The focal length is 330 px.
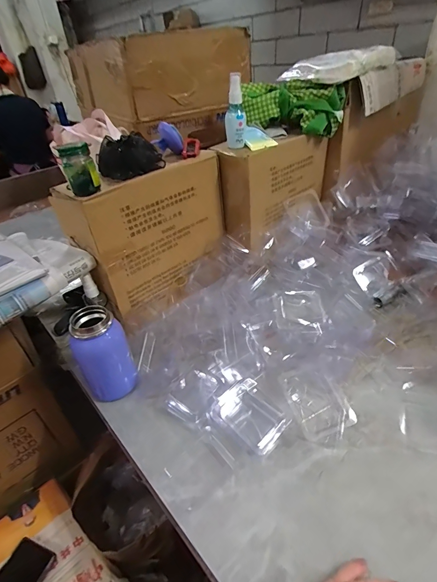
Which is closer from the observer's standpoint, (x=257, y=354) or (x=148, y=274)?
(x=257, y=354)

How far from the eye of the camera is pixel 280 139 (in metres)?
0.667

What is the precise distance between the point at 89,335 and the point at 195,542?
273 mm

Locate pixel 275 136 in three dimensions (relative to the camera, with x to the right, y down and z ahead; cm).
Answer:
(12.0, -32.5, 68.2)

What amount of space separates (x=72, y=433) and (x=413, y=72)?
3.837 ft

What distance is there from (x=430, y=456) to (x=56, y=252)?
0.638 m

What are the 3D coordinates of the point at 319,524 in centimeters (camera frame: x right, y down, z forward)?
(11.1, 25.7, 35.7)

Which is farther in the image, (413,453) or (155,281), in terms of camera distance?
(155,281)

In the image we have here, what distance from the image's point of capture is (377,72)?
2.272ft

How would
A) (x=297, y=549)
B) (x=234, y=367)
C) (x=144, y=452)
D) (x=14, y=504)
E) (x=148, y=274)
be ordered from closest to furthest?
1. (x=297, y=549)
2. (x=144, y=452)
3. (x=234, y=367)
4. (x=148, y=274)
5. (x=14, y=504)

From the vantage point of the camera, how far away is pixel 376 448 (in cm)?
41.7

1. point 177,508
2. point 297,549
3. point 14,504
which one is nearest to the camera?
point 297,549

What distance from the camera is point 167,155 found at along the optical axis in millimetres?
634

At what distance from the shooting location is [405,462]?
15.76 inches

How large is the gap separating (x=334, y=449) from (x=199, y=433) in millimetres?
180

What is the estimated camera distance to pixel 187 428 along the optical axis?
0.462 metres

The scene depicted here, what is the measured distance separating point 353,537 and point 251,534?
0.107 m

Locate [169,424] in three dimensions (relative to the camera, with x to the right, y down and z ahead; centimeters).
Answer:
(-7.1, 19.6, 47.5)

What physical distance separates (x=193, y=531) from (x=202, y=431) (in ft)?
0.383

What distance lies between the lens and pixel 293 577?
12.63 inches

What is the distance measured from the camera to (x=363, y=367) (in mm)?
514

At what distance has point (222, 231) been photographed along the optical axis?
2.338 ft

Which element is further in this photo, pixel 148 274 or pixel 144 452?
pixel 148 274
